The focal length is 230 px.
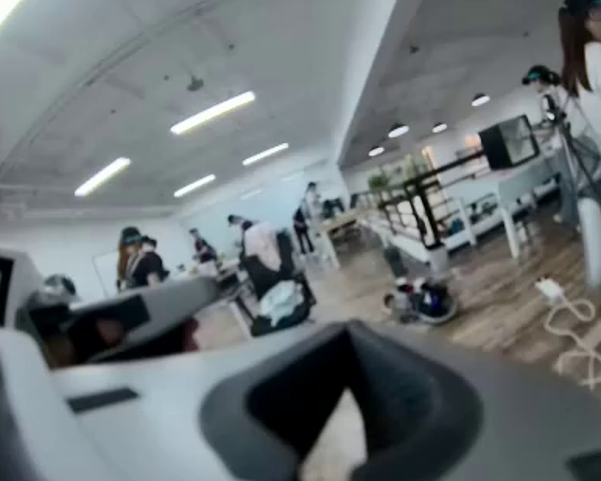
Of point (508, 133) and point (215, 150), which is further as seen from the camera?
point (215, 150)

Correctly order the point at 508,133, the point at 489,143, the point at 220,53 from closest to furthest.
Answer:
the point at 508,133 → the point at 489,143 → the point at 220,53

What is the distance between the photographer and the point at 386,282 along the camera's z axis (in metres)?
2.577

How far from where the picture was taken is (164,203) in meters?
6.018

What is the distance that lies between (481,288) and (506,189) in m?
0.882

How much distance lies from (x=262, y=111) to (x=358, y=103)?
3053 mm

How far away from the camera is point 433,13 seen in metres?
1.973

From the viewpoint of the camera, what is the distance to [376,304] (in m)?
2.237

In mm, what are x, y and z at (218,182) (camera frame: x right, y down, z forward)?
(-2264, -1523, 6251)

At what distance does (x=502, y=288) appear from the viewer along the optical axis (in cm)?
138.8

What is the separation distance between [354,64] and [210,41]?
1.949 meters

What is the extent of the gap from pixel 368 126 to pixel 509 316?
546.5 cm

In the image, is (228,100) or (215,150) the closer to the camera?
(228,100)

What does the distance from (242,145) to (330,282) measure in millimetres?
4642

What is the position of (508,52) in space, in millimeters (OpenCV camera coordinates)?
(4535, -4211, 2905)

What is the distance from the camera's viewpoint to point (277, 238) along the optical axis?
2.157 metres

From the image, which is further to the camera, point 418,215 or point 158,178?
point 158,178

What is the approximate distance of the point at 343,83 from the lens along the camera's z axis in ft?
9.078

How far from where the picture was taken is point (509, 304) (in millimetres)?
1212

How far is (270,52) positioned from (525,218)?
14.293ft

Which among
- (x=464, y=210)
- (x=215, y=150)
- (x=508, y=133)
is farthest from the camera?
(x=215, y=150)

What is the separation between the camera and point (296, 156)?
19.901ft

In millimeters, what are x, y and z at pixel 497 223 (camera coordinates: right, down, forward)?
(2424, -151, 2268)
